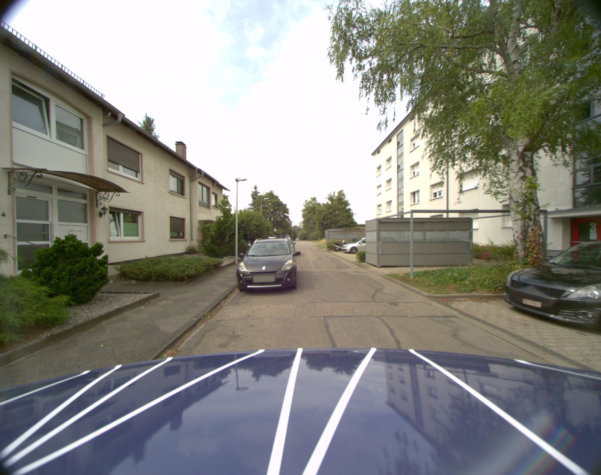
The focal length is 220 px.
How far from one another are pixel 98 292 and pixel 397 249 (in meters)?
10.2

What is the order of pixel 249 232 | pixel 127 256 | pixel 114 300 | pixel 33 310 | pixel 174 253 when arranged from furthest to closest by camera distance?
pixel 249 232 → pixel 174 253 → pixel 127 256 → pixel 114 300 → pixel 33 310

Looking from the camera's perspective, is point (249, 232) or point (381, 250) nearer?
point (381, 250)

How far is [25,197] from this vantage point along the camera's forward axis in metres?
5.46

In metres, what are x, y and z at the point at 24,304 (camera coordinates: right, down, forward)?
(-3.57, 0.87, 2.81)

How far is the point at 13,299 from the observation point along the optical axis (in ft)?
9.06

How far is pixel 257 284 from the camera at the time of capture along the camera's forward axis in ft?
18.0

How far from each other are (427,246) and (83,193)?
1320cm

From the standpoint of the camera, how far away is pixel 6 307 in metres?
2.65

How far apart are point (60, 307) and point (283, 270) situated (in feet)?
13.7

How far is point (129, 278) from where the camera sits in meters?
6.29

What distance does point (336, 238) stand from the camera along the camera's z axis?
26.0 metres

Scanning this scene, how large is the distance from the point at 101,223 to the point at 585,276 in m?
12.5

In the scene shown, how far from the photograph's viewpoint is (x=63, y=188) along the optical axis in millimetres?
6252

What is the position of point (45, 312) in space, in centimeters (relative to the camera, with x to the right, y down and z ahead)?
(-365, 107, 310)

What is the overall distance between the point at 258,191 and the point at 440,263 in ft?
142

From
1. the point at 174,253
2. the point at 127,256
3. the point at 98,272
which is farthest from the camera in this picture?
the point at 174,253

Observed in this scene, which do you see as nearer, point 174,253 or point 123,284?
point 123,284

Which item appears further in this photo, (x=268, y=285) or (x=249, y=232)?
(x=249, y=232)

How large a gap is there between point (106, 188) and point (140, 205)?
3.83 m

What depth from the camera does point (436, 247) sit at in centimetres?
998

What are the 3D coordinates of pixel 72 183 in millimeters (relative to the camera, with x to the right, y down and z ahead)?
(-6691, -1576, 6419)

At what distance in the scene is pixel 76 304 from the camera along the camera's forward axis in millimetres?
3855
